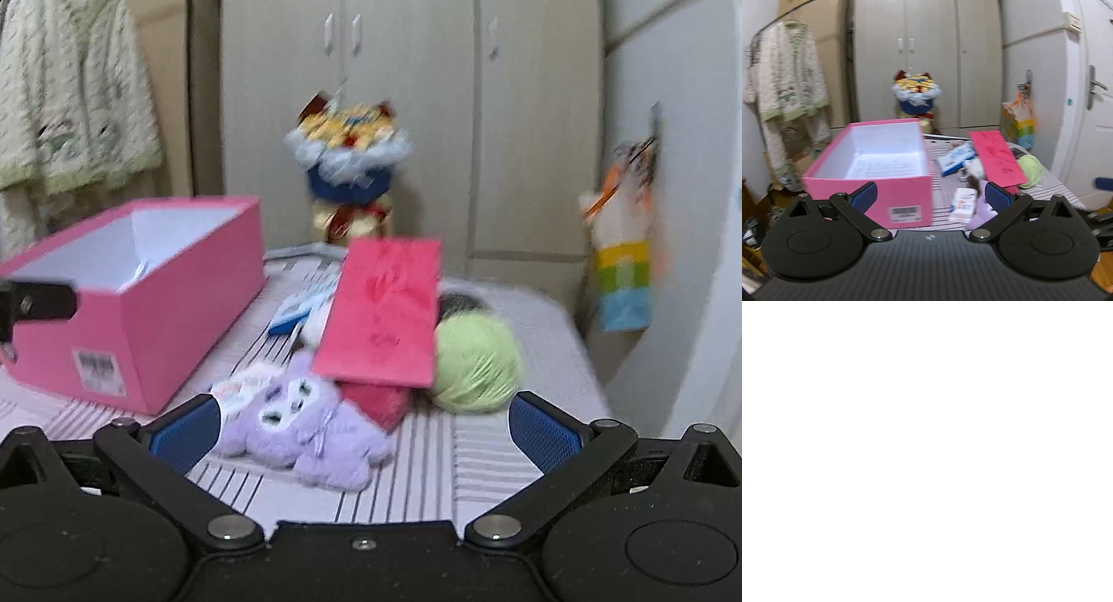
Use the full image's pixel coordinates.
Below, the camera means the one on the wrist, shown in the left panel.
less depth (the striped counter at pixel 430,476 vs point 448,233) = The striped counter at pixel 430,476.
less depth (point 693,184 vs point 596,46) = Point 693,184.
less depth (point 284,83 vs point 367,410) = Point 367,410.
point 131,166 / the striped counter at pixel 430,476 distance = 51 inches.
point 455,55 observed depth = 41 inches.
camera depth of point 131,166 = 46 inches.
